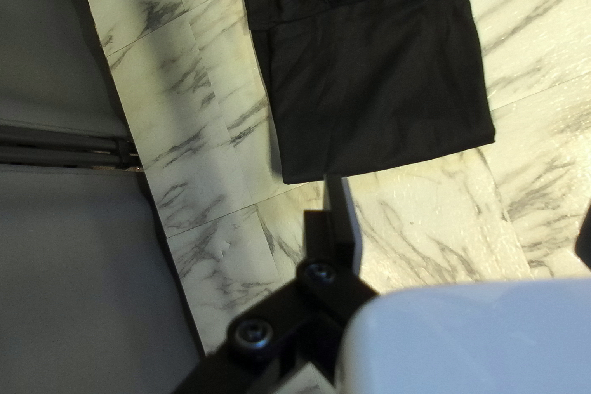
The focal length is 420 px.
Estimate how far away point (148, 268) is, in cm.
61.9
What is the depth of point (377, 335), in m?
0.070
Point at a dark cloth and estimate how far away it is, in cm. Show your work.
Position in the image: (365, 38)
Opposite edges: (264, 80), (479, 43)
Size in pixels = sqrt((479 - 264)^2 + (80 - 43)^2) = 218 px
Real size: about 27.7 cm
Depth = focal length * real size / size in pixels = 420 * 27.7 / 218 = 53.4 cm
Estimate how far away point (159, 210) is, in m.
0.655
